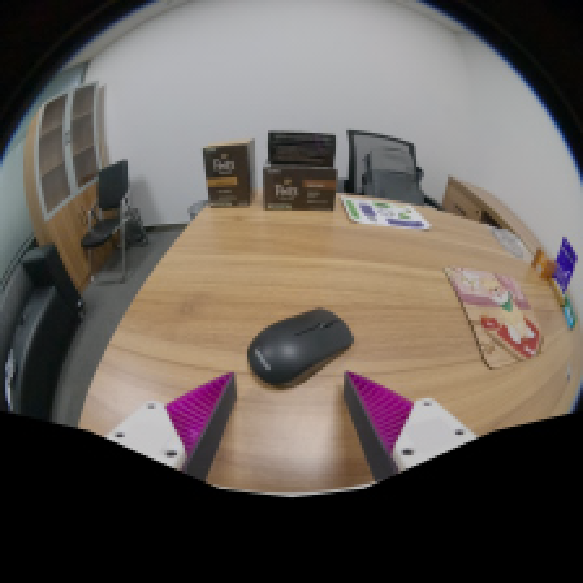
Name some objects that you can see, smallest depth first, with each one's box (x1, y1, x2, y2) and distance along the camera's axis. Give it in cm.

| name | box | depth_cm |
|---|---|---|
| black computer mouse | [247, 307, 354, 388] | 19.8 |
| brown cardboard box | [203, 138, 255, 208] | 40.7 |
| brown cardboard box | [263, 164, 338, 211] | 42.0 |
| black mesh office chair | [338, 130, 442, 211] | 95.9 |

